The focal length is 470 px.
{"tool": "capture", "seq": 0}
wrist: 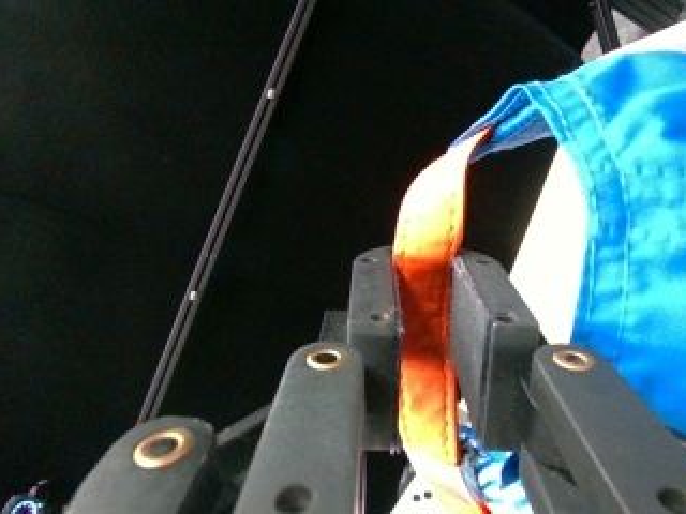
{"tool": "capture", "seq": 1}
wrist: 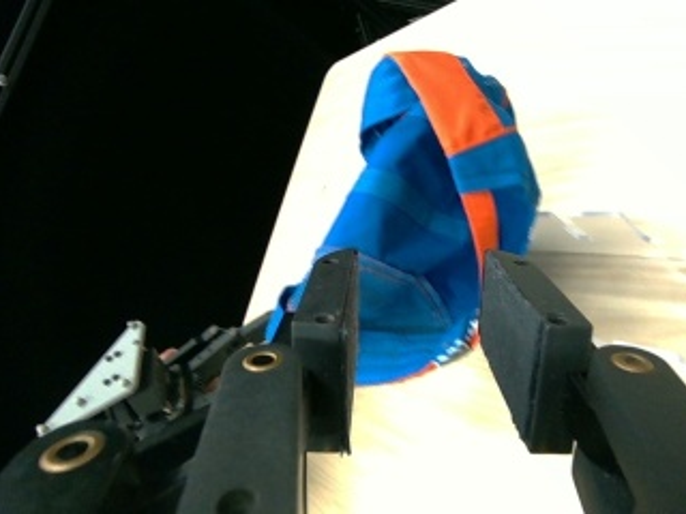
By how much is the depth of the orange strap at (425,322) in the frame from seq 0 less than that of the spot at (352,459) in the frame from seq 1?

28.6cm

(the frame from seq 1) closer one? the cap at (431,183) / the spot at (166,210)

the cap at (431,183)

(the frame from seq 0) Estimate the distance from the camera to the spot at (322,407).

6.2cm

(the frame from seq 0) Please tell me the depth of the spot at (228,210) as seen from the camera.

118.9cm

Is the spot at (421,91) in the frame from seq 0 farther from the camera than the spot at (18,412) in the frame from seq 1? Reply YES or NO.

YES

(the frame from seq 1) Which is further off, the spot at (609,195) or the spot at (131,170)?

the spot at (131,170)

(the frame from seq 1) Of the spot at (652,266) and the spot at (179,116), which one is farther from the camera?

the spot at (179,116)

